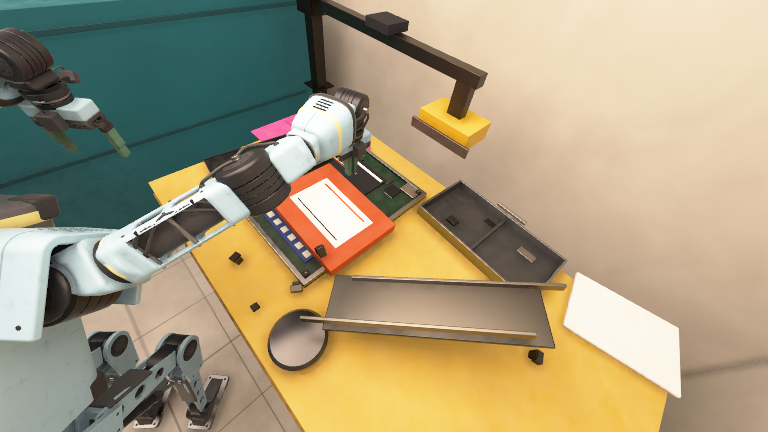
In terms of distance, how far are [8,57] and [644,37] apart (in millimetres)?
1579

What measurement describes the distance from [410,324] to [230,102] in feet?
5.11

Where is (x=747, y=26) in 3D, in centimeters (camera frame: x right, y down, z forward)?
(99.4, -51.8, 73.6)

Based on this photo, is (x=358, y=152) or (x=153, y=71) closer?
(x=358, y=152)

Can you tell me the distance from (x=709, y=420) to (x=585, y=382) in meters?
0.97

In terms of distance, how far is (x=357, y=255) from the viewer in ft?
2.69

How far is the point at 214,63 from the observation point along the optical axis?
133.0cm

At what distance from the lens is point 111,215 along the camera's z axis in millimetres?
1421

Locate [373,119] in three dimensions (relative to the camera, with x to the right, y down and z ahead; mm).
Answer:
(-80, -738, 2060)

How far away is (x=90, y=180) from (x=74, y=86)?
0.44 metres

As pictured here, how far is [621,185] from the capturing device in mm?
1127

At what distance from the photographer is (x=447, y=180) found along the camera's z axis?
71.82 inches

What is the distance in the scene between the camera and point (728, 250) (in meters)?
0.99

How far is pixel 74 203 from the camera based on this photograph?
1278 millimetres

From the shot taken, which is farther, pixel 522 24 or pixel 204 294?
pixel 204 294

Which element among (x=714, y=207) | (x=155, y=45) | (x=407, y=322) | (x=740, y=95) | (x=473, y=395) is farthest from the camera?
(x=155, y=45)

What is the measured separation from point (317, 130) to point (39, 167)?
1440mm

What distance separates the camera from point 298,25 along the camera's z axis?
149.8 centimetres

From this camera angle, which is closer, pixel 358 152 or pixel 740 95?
pixel 358 152

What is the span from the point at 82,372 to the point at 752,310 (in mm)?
2078

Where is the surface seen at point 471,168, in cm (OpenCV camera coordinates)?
(53.1, -28.8, 163.2)

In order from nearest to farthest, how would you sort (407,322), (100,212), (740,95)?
(407,322), (740,95), (100,212)

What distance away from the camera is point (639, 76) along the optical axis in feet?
3.05
